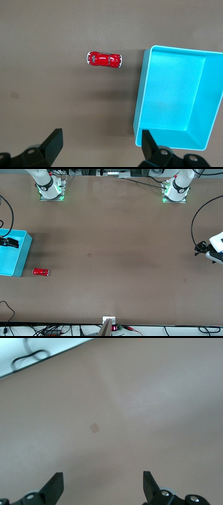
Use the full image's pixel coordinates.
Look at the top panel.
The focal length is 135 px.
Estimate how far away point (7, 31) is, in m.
0.439
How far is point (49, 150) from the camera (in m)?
0.117
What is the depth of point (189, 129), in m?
0.519
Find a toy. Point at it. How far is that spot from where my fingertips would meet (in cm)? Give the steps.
Where the fingertips would meet: pixel (103, 132), depth ≈ 16.4 cm
Toy: pixel (104, 59), depth ≈ 43.4 cm
Forward = object depth - fingertip depth = 43.4 - 16.4 = 27.0 cm
Right of the fingertips ≈ -1.4 cm
Down from the fingertips ≈ -13.8 cm
Distance = sqrt(forward^2 + right^2 + down^2) = sqrt(27.0^2 + (-1.4)^2 + (-13.8)^2) = 30.4 cm
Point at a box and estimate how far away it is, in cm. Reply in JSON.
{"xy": [139, 104], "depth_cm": 43.4}
